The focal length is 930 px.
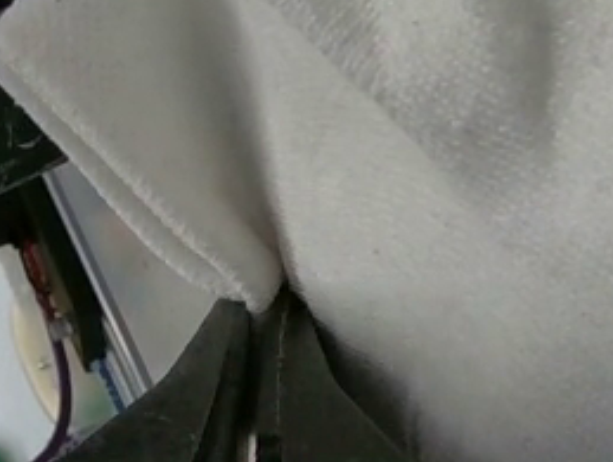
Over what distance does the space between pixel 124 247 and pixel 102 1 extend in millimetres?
181

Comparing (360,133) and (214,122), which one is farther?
(214,122)

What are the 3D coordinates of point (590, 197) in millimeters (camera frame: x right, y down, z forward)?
(22, -3, 73)

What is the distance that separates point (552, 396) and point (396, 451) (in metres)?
0.017

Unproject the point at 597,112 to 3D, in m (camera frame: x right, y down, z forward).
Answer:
(0.022, -0.009, 0.070)

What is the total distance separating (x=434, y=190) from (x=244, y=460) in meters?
0.031

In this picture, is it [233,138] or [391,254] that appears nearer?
[391,254]

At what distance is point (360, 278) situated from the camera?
4.48 inches

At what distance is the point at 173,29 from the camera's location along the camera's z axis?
0.122 m

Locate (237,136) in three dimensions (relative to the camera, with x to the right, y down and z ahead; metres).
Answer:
(-0.009, -0.013, 0.127)

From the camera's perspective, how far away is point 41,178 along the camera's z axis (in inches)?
16.27

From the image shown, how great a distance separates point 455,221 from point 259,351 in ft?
0.123

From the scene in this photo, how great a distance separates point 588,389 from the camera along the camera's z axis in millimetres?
84

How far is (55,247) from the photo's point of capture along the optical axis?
40.0 centimetres

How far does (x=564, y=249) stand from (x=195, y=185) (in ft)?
0.204

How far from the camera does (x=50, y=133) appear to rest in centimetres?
12.5

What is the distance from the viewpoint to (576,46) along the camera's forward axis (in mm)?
68

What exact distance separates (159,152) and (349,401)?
46 millimetres

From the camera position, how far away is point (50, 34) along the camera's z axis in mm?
118

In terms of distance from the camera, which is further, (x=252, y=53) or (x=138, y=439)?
(x=252, y=53)

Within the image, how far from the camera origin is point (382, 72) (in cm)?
7.7
